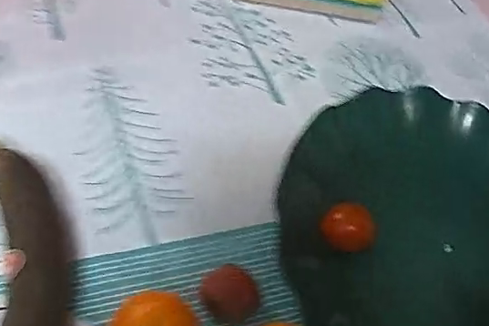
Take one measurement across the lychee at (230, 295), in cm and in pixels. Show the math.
Physical size ≈ 3.1 cm
Opposite edges: (212, 271), (248, 319)
Size in the image = √((248 − 212)² + (319 − 271)²) = 60 px
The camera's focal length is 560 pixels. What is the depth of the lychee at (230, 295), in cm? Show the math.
Depth = focal length × physical size / size in the image = 560 × 3.1 / 60 = 28.9 cm
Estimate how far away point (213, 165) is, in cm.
35.0
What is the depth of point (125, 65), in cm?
38.9
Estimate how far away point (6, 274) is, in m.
0.277
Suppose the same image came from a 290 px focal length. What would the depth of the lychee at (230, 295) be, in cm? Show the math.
Depth = focal length × physical size / size in the image = 290 × 3.1 / 60 = 15.0 cm
